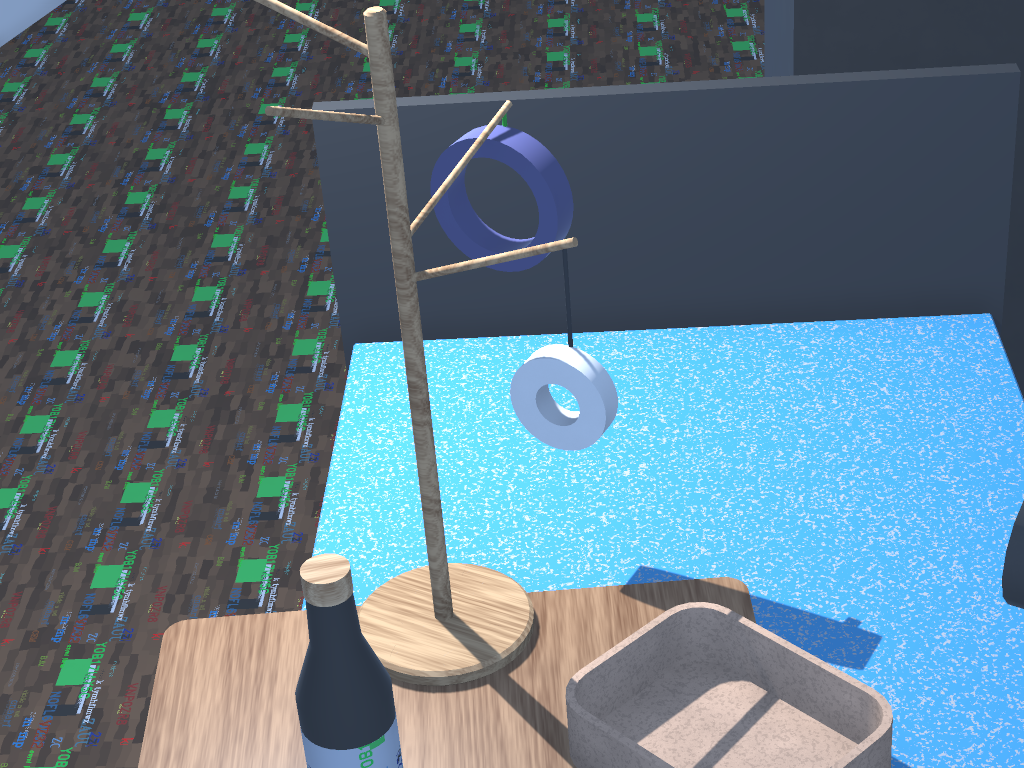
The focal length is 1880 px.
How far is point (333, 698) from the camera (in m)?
1.137
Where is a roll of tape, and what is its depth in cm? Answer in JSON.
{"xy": [531, 169], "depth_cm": 132.7}
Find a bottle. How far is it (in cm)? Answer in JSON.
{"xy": [342, 678], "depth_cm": 113.4}
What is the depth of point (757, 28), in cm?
495.6
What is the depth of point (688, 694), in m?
1.340
